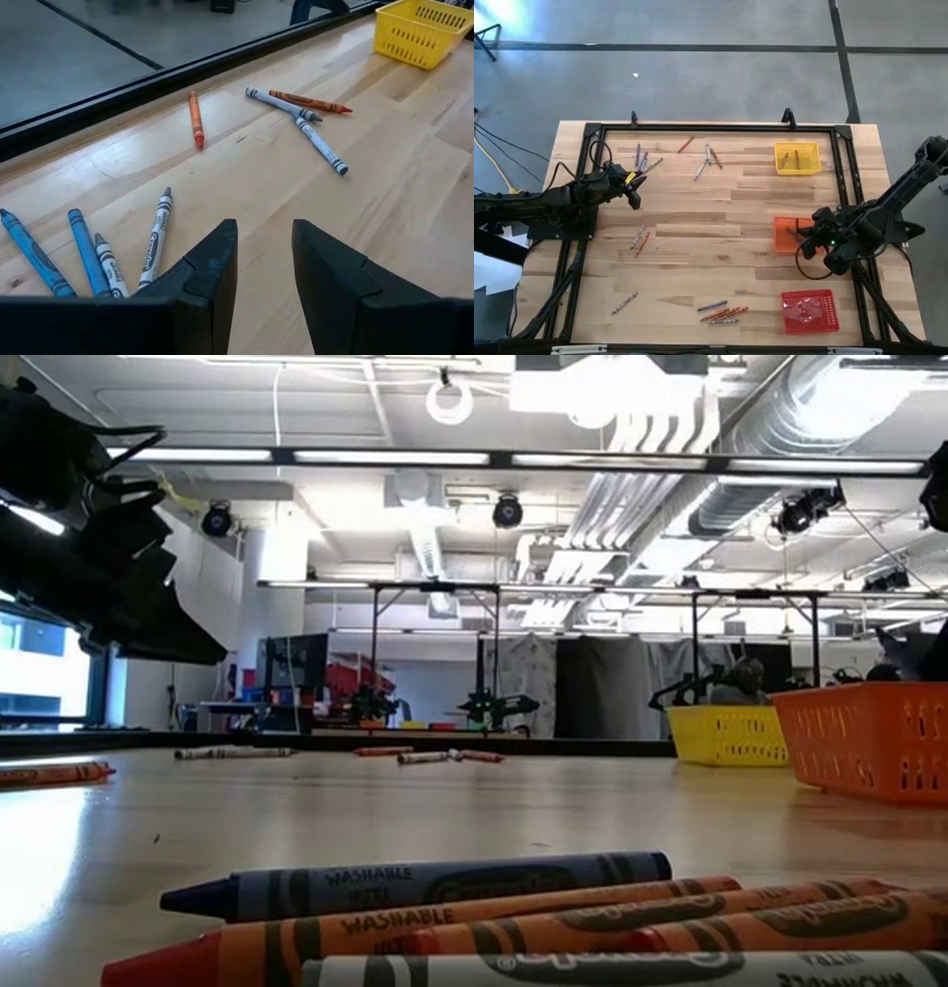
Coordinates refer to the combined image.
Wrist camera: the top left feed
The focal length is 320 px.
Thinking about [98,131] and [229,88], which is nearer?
[98,131]

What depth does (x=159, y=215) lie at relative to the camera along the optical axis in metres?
0.22

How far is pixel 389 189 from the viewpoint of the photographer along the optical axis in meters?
0.26

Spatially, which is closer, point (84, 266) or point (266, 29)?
point (84, 266)

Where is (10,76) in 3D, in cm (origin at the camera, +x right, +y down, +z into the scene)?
(-145.0, -64.8, 204.1)

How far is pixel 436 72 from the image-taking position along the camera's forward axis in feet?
1.47

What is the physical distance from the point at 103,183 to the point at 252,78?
226 millimetres

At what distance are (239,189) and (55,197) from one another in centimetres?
13.5

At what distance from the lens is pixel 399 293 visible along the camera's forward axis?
0.06 m

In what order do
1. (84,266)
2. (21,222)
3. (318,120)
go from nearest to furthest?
1. (84,266)
2. (21,222)
3. (318,120)

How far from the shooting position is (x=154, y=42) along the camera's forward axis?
264.4cm

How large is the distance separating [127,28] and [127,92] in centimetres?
291.5

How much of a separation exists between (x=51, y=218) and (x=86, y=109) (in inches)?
4.59

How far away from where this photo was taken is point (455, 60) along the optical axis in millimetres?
488

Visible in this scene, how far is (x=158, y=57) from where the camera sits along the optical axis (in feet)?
7.97

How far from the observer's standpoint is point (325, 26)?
53.4 cm

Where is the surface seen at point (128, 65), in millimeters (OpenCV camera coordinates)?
(-762, -791, 2259)

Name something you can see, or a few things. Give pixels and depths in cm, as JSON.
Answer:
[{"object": "yellow tray", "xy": [426, 29], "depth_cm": 41.6}]
